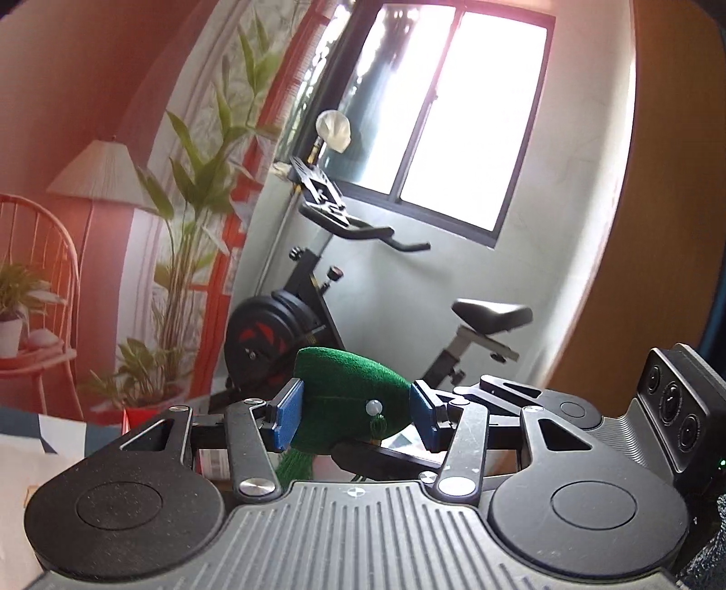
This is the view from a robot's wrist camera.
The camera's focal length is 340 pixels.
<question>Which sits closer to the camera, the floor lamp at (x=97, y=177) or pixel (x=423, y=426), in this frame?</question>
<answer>pixel (x=423, y=426)</answer>
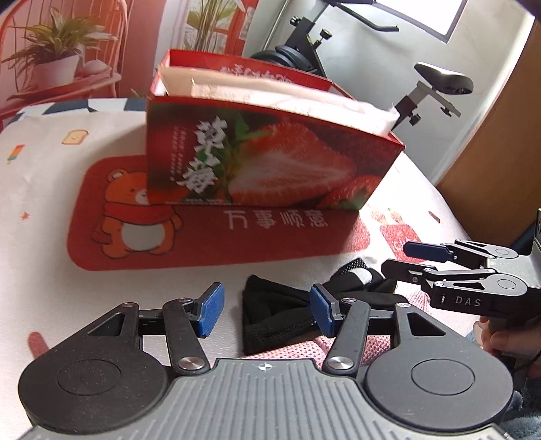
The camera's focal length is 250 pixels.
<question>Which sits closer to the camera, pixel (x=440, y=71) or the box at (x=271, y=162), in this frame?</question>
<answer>the box at (x=271, y=162)</answer>
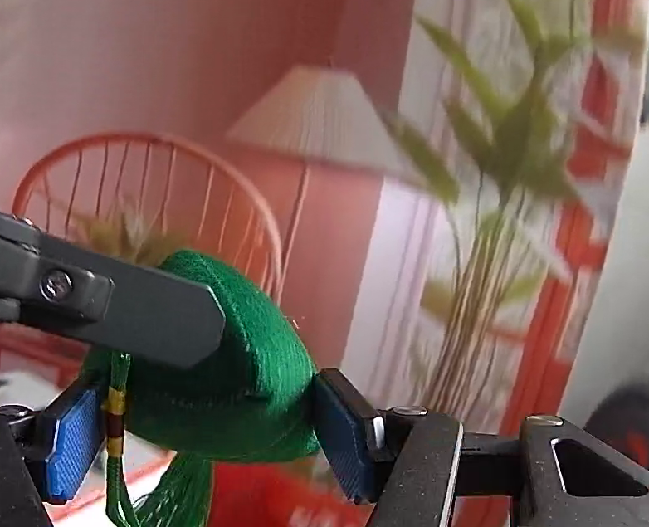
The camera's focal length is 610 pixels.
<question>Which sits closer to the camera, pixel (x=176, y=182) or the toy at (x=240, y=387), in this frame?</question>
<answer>the toy at (x=240, y=387)</answer>
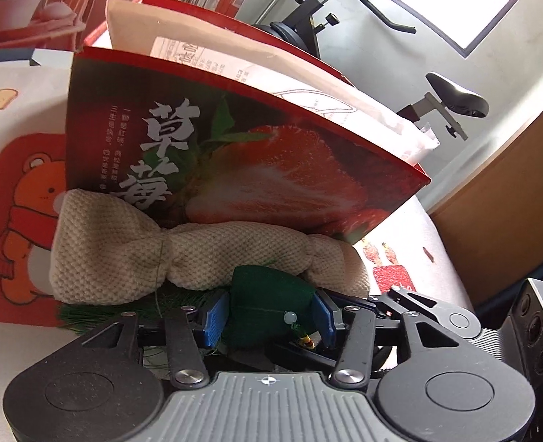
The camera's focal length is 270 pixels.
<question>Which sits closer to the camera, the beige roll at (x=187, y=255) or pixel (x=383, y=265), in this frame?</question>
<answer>the beige roll at (x=187, y=255)</answer>
